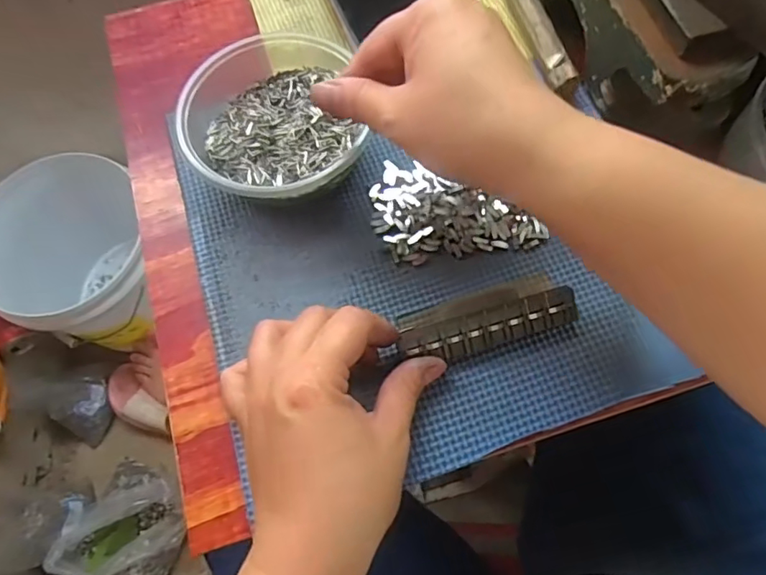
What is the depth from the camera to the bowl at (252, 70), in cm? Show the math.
Edge pixels: (175, 128), (369, 128)
Actual size parallel to the image plane ≈ 12.0 cm
Size in the image = 369 - 175 = 194 px
Focal length ≈ 540 px
Distance from the camera = focal length × actual size / size in the image = 540 × 12.0 / 194 = 33.4 cm
